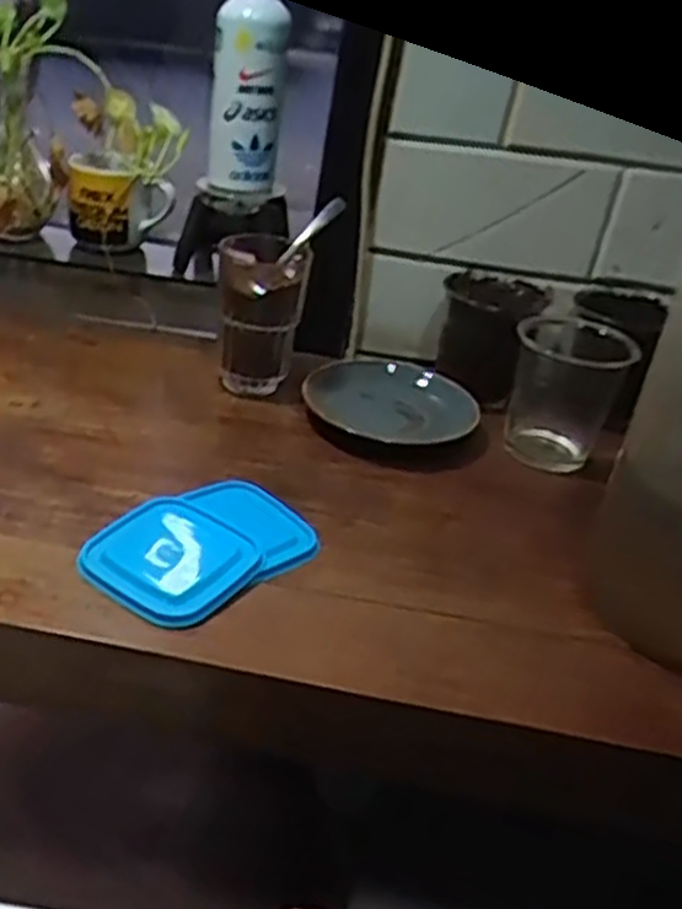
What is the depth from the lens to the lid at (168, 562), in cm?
56.2
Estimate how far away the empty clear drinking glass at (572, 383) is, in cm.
73.2
